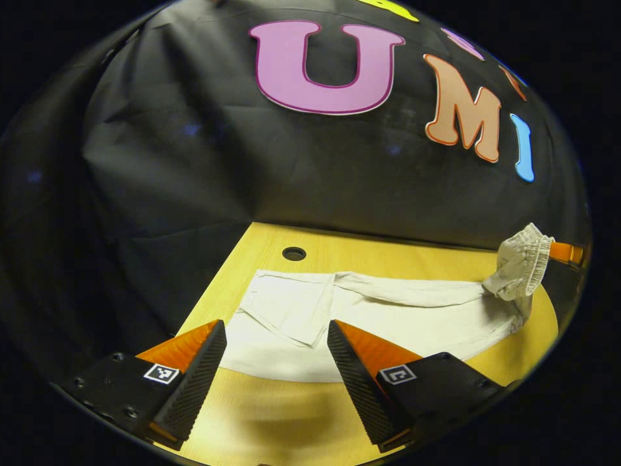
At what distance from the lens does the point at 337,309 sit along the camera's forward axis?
1.027ft

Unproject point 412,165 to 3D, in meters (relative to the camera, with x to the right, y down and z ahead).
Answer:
(0.231, -0.168, 0.400)

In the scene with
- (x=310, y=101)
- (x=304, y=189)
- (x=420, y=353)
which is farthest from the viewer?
(x=304, y=189)

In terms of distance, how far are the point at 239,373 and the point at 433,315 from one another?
1.097 feet

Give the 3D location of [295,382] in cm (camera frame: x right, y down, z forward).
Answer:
(-1.0, 21.1, 19.5)

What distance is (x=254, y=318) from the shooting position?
28.0 cm

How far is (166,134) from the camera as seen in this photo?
1.053ft

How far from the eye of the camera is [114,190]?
312mm

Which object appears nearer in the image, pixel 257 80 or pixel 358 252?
pixel 257 80

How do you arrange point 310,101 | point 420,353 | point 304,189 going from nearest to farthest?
point 420,353
point 310,101
point 304,189

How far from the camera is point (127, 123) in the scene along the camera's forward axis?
0.851ft

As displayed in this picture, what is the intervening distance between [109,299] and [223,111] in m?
0.613

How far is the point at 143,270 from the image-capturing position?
16.91 inches

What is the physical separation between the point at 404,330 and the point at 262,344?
0.735ft

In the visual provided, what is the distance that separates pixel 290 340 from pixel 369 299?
16.2 cm

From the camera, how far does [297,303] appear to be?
0.314m

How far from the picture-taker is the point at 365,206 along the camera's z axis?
0.480 m

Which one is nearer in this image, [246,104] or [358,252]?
[246,104]

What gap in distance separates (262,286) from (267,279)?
0.062ft

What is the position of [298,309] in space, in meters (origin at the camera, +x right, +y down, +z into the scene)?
(-0.016, 0.135, 0.302)

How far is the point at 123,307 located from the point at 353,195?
712 mm

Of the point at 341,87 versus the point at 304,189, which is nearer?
the point at 341,87

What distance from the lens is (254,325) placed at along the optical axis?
0.268 meters
